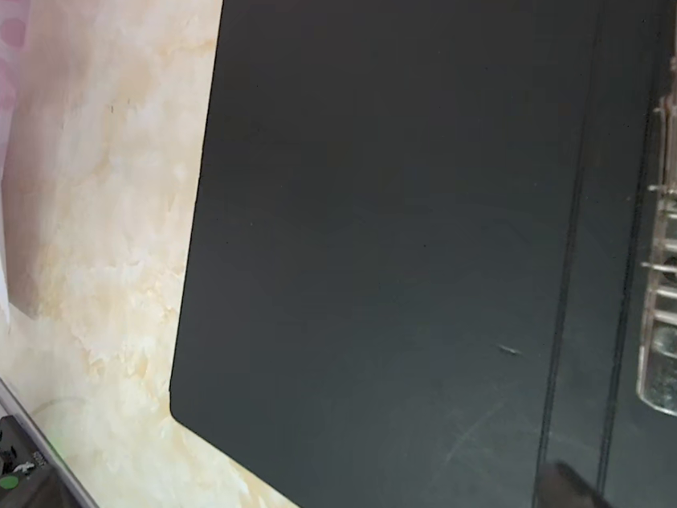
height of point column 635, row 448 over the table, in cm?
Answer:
0.0
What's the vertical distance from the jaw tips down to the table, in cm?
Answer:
14.5
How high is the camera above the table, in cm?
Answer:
21.8
